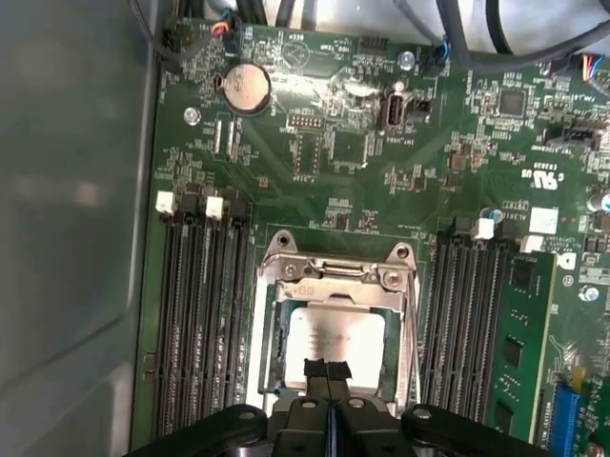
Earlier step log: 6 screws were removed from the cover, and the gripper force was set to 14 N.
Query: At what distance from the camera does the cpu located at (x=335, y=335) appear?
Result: The distance from the camera to the cpu located at (x=335, y=335) is 17.1cm.
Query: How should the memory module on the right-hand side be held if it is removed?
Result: By its edges, avoiding the contacts
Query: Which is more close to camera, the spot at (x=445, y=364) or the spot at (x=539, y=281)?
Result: Checking the spot at (x=445, y=364) against the spot at (x=539, y=281), the one with less depth is the spot at (x=539, y=281).
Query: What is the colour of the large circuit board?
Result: Green
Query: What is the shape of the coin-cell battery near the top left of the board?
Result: Round, like a disc
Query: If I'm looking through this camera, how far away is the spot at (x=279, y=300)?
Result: The spot at (x=279, y=300) lies at roughly 17.2cm from the camera.
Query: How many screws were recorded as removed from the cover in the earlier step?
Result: 6 screws
